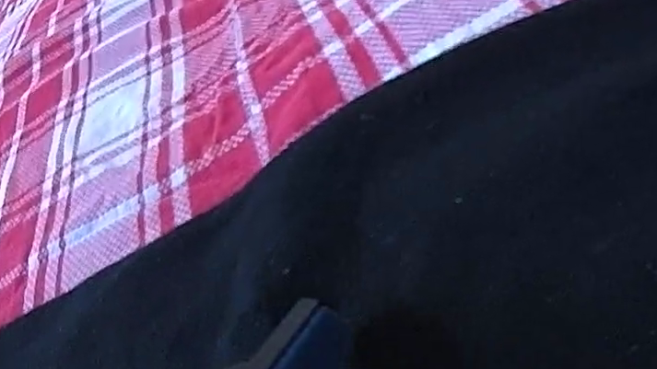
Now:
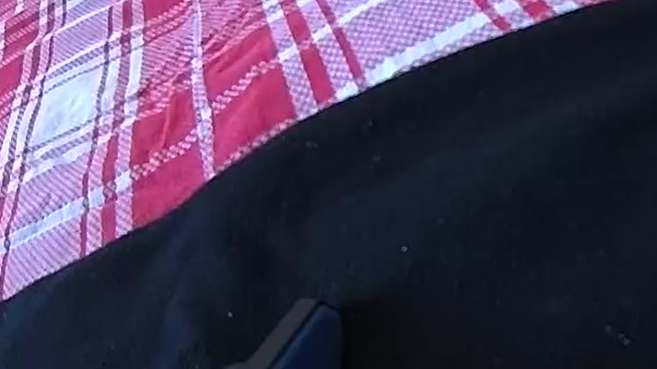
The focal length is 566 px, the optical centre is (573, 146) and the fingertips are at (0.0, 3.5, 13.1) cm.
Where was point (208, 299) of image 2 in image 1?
[271, 265]
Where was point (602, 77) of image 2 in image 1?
[629, 45]
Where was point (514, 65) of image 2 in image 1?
[549, 39]
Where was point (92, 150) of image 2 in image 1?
[143, 152]
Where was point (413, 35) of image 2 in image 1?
[451, 22]
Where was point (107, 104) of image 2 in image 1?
[153, 110]
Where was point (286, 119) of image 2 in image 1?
[336, 104]
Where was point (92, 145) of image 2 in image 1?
[142, 148]
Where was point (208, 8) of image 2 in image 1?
[247, 16]
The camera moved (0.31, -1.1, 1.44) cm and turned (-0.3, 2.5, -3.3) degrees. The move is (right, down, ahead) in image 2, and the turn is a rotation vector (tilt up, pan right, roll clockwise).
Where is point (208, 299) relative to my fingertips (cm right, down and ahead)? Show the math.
Match in image 1: (271, 265)
Lens distortion: too large to triangulate
Estimated depth ≈ 10.7 cm
Right of the camera ≈ -8.4 cm
Down from the camera ≈ 3.5 cm
From the fingertips = (right, down, depth) - fingertips = (-8.4, 3.5, 10.7) - (0.0, 3.5, 13.1) = (-8.4, 0.0, -2.4) cm
If I closed now, would that point be between the fingertips? no
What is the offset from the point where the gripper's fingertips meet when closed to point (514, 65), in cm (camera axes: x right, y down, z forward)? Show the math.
Match in image 1: (549, 39)
Lens distortion: small
Without the rotation = (549, 39) rotated by (0.3, -2.5, 3.3) degrees = (530, 34)
Disparity in y = 34 - 65 = -31 px
Pixels from centre = 34 - 146 = -112 px
Depth = (focal length × move down - pixels from centre × move ahead) / disparity = (566 × (-1.1) - (-112) × 1.44) / (-31) = (-622.6 - (-161.28)) / (-31) = -461.32 / (-31) = 14.9 cm
Right of the camera = (x - centre x) × depth / focal length = (514 - 573) × 14.9 / 566 = -1.6 cm
Down from the camera = (y - centre y) × depth / focal length = (65 - 146) × 14.9 / 566 = -2.1 cm
From the fingertips = (right, down, depth) - fingertips = (-1.6, -2.1, 14.9) - (0.0, 3.5, 13.1) = (-1.6, -5.6, 1.8) cm
If I closed now, would that point be between the fingertips? no
